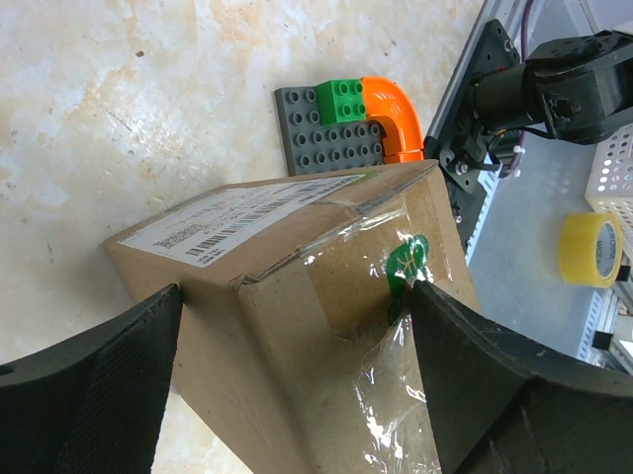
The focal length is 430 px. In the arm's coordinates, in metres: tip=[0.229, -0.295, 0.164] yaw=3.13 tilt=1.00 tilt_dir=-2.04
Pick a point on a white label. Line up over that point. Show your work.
White label: pixel (239, 222)
Spot straight below the gripper: (298, 292)
Gap right in the image: about -0.008 m
Gap up in the image: about 0.025 m
Image right, in the arm's axes = (cos(yaw), sin(yaw)) = (cos(3.13), sin(3.13)) = (-1.000, 0.012)
Image up, in the arm's axes = (-sin(yaw), cos(yaw)) = (-0.012, -1.000)
Move = gap right * image right + gap up * image up = -0.008 * (-1.000, 0.012) + 0.025 * (-0.012, -1.000) = (0.008, -0.025) m
New position = tip + move = (0.229, -0.295) + (0.008, -0.025) = (0.237, -0.320) m
Length of the move = sqrt(0.008^2 + (-0.025)^2) = 0.026 m
Already lined up (within 0.02 m)? 0.026 >= 0.02, so no
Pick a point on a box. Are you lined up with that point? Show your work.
Box: pixel (289, 254)
Spot straight below the gripper: (298, 292)
Gap right in the image: about -0.019 m
Gap up in the image: about 0.015 m
Image right, in the arm's axes = (cos(yaw), sin(yaw)) = (cos(3.13), sin(3.13)) = (-1.000, 0.012)
Image up, in the arm's axes = (-sin(yaw), cos(yaw)) = (-0.012, -1.000)
Move = gap right * image right + gap up * image up = -0.019 * (-1.000, 0.012) + 0.015 * (-0.012, -1.000) = (0.019, -0.015) m
New position = tip + move = (0.229, -0.295) + (0.019, -0.015) = (0.248, -0.310) m
Length of the move = sqrt(0.019^2 + (-0.015)^2) = 0.024 m
Lined up (within 0.02 m)? 0.024 >= 0.02, so no
